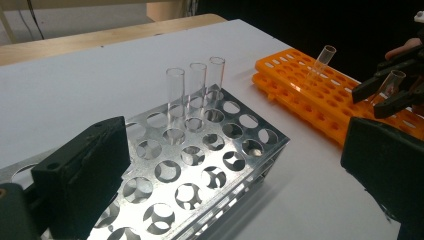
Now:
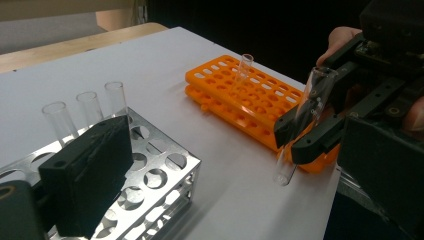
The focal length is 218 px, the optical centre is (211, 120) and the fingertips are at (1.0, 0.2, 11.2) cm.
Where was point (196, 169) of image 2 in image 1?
[283, 147]
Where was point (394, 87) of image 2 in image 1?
out of view
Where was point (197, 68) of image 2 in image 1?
[266, 58]
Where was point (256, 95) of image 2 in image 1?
[326, 89]
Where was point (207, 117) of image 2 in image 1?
[272, 106]
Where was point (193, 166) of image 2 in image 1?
[283, 142]
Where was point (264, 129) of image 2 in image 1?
[333, 123]
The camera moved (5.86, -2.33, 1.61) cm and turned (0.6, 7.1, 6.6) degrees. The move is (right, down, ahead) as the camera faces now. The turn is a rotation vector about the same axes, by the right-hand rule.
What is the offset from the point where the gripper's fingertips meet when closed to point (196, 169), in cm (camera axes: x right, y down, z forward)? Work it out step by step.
Match in image 1: (283, 147)
Lens distortion: small
With the camera's turn undone = (283, 147) rotated by (-0.6, -7.1, -6.6) degrees = (257, 142)
Disparity in x = 257 - 196 = 61 px
Pixels from centre = 257 - 211 = 46 px
Depth = (focal length × move right - pixels from centre × move ahead) / disparity = (218 × 5.86 - 46 × 1.61) / 61 = (1277.48 - 74.06) / 61 = 1203.42 / 61 = 19.7 cm
Right of the camera = (x - centre x) × depth / focal length = (196 - 211) × 19.7 / 218 = -1.4 cm
Down from the camera = (y - centre y) × depth / focal length = (169 - 120) × 19.7 / 218 = 4.4 cm
From the fingertips = (right, down, depth) - fingertips = (-1.4, 4.4, 19.7) - (1.0, 0.2, 11.2) = (-2.4, 4.2, 8.5) cm
If I closed now, would that point be between the fingertips? no
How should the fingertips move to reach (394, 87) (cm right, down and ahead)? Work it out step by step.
Match in image 1: out of view, so can't triangulate
Estimated depth ≈ 14.8 cm
Right of the camera ≈ 12.6 cm
Down from the camera ≈ -2.2 cm
From the fingertips = (right, down, depth) - fingertips = (12.6, -2.2, 14.8) - (1.0, 0.2, 11.2) = (11.6, -2.4, 3.6) cm
If I closed now, would that point be between the fingertips? no
